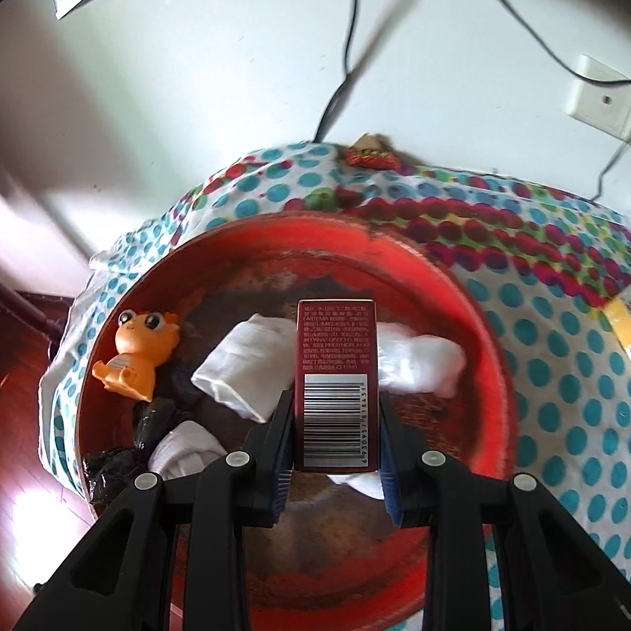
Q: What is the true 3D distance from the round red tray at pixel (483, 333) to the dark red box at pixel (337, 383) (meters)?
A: Approximately 0.132m
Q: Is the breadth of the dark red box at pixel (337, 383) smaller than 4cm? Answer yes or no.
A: Yes
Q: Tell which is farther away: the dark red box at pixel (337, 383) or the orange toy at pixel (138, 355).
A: The orange toy
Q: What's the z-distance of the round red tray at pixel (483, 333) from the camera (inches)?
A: Approximately 7.4in
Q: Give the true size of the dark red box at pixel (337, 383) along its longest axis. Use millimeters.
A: Approximately 60mm
